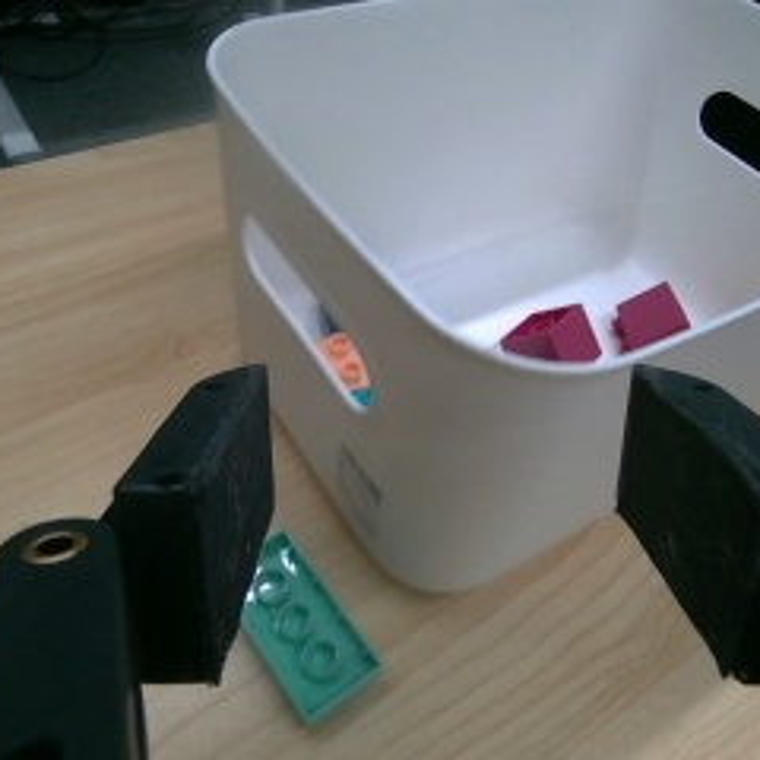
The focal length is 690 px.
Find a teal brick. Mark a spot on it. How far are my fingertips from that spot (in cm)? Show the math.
Where the fingertips would meet: at (439, 426), depth ≈ 11.4 cm
Teal brick: at (305, 625), depth ≈ 24.8 cm
Ahead = object depth - fingertip depth = 24.8 - 11.4 = 13.4 cm
Right of the fingertips ≈ -3.7 cm
Down from the fingertips ≈ 8.1 cm
Total distance = sqrt(ahead^2 + right^2 + down^2) = sqrt(13.4^2 + (-3.7)^2 + 8.1^2) = 16.1 cm
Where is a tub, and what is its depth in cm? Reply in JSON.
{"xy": [501, 429], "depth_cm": 16.9}
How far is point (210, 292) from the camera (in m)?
0.359
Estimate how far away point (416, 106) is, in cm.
30.3
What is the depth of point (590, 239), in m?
0.411
